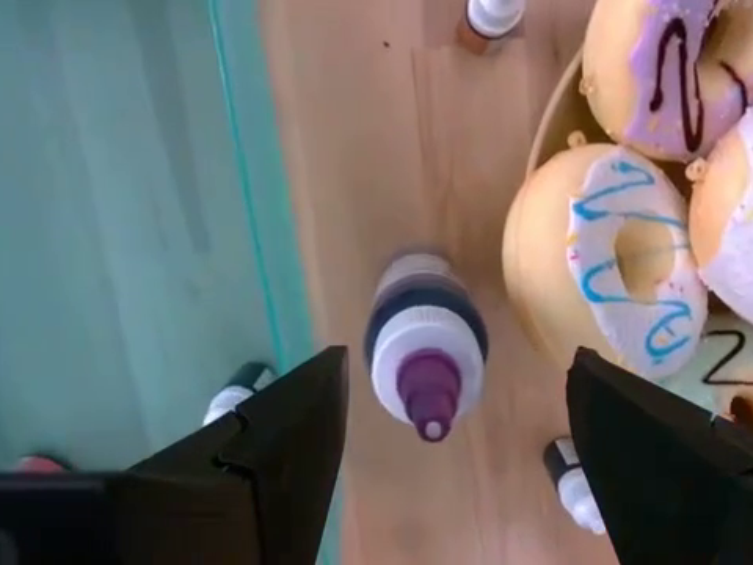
1. How far off are the gripper fingertips from the translucent teal tray at 109,250 (centimetres)?
17.2 cm
2. From the gripper's perspective, how far above or below its aim is the small bottle at 562,462 (centimetres)?
down by 9.2 cm
3. How far must I push the gripper forward so the fingertips line up with the small bottle at 562,462 (centimetres)?
8.5 cm
4. Identify whether the small bottle at 562,462 is left or right of the gripper in the image.
right
